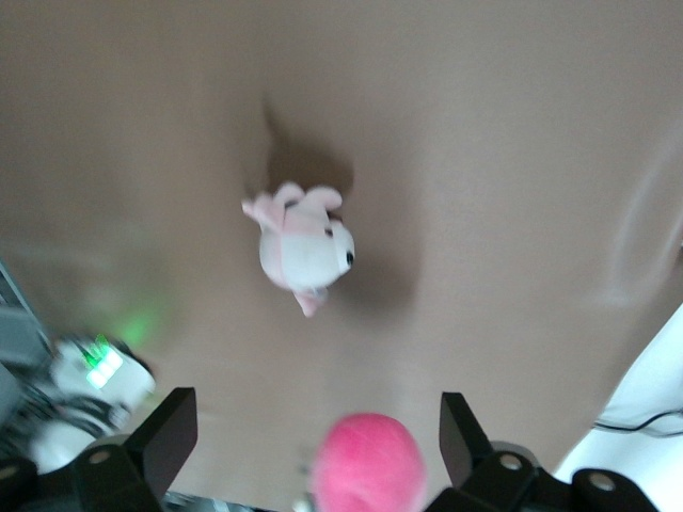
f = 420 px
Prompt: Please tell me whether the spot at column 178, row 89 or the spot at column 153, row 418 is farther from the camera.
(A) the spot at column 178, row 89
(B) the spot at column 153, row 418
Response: A

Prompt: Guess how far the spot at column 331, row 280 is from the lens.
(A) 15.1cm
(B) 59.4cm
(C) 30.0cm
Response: B

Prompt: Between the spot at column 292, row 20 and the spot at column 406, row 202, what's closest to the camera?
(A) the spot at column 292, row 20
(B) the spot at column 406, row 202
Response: A

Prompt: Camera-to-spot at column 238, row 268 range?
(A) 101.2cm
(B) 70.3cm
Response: B

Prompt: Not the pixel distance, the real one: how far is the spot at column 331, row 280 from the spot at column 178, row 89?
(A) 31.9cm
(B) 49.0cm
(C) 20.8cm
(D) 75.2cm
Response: A

